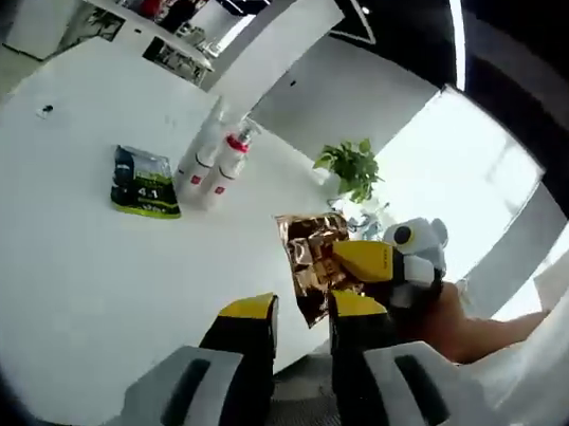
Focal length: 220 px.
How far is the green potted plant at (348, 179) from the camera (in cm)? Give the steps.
Real size ≈ 34.5 cm
Edges: (340, 143), (354, 202)
Size in pixels = √((354 − 340)² + (202 − 143)²) = 61 px
Depth = focal length × real size ÷ size in pixels = 220 × 34.5 ÷ 61 = 124.4 cm
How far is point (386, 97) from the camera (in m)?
2.604
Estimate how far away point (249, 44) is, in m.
2.188
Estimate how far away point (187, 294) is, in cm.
22.2
